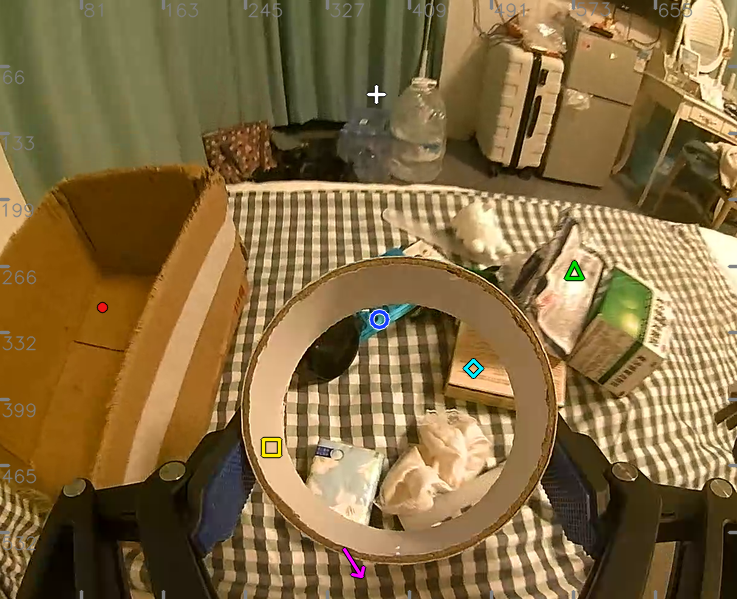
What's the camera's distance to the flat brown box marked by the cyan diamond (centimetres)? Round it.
30
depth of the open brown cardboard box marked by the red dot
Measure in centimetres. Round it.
36
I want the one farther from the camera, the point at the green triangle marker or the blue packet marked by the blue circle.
blue packet marked by the blue circle
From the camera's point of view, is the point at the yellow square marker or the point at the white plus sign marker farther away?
point at the white plus sign marker
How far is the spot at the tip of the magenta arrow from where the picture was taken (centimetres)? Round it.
21
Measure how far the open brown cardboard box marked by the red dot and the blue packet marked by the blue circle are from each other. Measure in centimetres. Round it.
32
